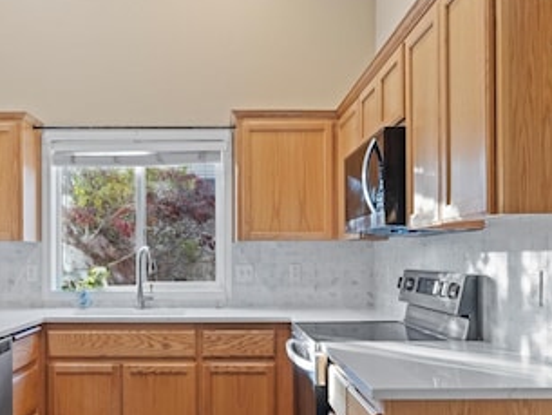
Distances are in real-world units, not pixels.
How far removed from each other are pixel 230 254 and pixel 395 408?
283 centimetres

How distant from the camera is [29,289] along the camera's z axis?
4250 millimetres

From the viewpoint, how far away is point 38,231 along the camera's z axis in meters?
4.25

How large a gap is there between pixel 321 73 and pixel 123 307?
195cm

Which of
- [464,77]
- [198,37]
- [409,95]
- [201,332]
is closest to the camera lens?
[464,77]

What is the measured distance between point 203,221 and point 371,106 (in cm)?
167

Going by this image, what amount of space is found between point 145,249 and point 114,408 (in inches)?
43.3

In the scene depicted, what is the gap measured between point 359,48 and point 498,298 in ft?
7.97

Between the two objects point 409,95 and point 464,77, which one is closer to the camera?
point 464,77

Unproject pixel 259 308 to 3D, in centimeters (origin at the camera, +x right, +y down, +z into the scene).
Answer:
(-11, 64, 432)

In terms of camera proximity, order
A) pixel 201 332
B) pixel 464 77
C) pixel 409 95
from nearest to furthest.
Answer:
pixel 464 77
pixel 409 95
pixel 201 332

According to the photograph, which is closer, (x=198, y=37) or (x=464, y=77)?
(x=464, y=77)

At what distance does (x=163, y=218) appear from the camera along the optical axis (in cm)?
452

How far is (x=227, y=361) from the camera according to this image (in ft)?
12.3

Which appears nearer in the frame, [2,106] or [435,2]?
[435,2]

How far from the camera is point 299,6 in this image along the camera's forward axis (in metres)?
4.55

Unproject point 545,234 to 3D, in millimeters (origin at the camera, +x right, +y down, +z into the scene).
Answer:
(810, 88, 2172)

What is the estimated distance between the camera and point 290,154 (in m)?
4.14

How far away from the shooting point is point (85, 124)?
4.38 metres

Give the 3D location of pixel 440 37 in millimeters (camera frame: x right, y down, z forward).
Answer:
(508, -525, 2274)

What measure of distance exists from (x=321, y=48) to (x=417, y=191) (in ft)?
7.37

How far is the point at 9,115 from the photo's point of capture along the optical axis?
13.0ft

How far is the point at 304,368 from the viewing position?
2.83m
